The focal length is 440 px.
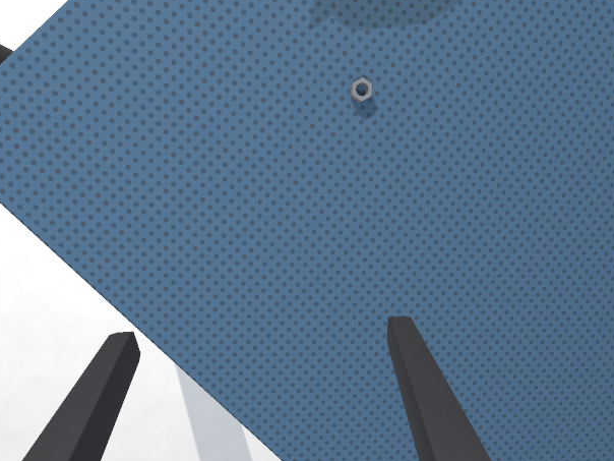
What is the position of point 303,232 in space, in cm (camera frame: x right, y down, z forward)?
(-0.3, 0.2, 37.5)

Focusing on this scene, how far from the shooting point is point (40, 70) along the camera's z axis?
0.33 metres

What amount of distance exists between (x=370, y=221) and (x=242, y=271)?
11.9cm

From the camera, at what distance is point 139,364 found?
3.741 ft

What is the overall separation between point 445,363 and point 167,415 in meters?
0.99

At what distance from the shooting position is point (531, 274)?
16.13 inches

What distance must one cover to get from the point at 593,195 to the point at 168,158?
381 millimetres

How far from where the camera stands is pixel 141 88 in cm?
34.3

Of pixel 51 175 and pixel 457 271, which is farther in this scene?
pixel 457 271

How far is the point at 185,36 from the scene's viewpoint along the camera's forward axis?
0.34 metres

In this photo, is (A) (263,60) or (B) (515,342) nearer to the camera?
(A) (263,60)

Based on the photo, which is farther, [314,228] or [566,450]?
[566,450]

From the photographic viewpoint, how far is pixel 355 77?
364 millimetres

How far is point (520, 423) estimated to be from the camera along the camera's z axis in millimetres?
431

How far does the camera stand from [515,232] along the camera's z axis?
1.319 ft

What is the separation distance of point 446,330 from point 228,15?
32.9 centimetres

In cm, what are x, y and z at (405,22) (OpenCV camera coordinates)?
(8.0, -16.9, 36.4)
